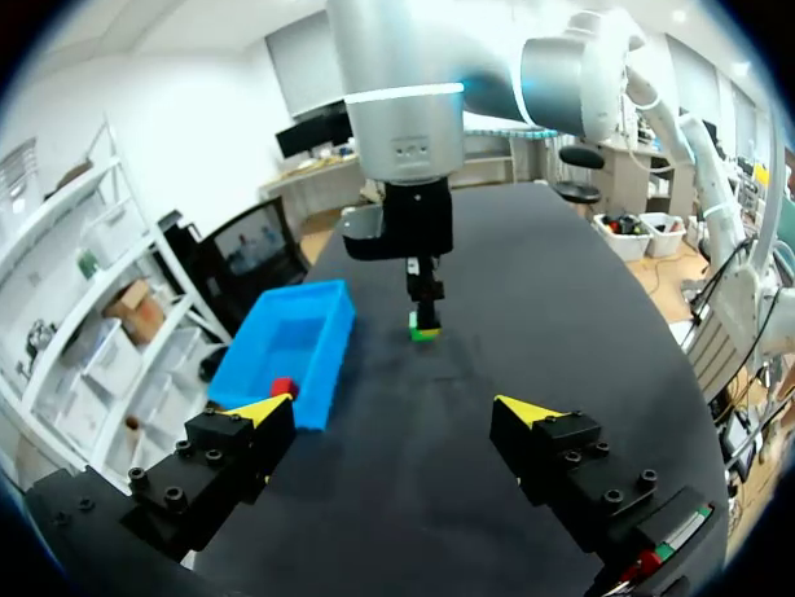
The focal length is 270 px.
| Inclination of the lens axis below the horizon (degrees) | 38 |
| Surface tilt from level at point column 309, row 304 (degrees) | 87 |
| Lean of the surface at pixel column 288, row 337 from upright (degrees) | 88 |
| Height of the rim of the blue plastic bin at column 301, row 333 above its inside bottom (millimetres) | 68 |
